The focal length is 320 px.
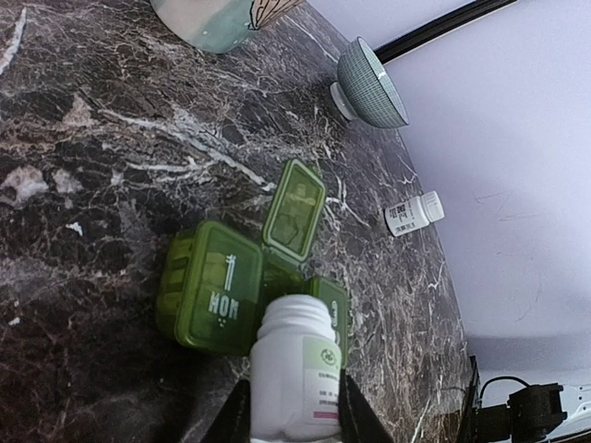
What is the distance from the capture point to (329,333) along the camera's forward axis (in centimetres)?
9.2

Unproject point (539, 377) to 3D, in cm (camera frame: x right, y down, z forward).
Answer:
(55.0, 33.8, 48.0)

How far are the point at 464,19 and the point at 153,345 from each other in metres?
0.807

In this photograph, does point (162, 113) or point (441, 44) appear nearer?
point (162, 113)

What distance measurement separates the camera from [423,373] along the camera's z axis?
10.91 inches

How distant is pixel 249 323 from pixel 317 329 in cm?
2.3

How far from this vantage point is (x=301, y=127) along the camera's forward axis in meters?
0.236

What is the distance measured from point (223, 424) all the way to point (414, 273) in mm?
322

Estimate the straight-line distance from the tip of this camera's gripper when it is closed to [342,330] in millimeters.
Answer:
49

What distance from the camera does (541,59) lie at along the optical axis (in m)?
0.466

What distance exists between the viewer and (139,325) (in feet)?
0.302

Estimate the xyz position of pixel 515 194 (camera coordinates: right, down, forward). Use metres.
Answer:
(0.462, -0.058, 0.526)

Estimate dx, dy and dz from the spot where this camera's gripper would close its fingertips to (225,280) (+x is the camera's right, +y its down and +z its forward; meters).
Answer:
(-0.022, -0.036, 0.004)

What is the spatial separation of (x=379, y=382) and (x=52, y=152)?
0.758 feet

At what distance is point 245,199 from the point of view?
0.156 meters

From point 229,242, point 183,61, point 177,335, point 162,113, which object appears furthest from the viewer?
point 183,61

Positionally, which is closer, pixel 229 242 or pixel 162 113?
pixel 229 242

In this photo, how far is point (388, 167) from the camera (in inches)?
15.99

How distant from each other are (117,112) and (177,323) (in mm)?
87

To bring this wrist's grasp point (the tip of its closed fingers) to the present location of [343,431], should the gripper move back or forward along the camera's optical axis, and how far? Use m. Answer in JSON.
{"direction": "back", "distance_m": 0.026}

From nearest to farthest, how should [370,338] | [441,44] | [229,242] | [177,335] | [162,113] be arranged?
[177,335] → [229,242] → [162,113] → [370,338] → [441,44]

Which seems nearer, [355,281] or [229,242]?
[229,242]

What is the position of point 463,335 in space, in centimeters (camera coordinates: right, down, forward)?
(32.7, 21.0, 50.5)

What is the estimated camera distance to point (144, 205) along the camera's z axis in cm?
10.9

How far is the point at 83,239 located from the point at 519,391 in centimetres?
55.4

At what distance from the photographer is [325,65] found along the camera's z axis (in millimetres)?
355

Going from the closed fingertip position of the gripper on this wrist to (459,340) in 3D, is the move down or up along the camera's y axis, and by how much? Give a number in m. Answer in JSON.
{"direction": "down", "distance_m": 0.149}
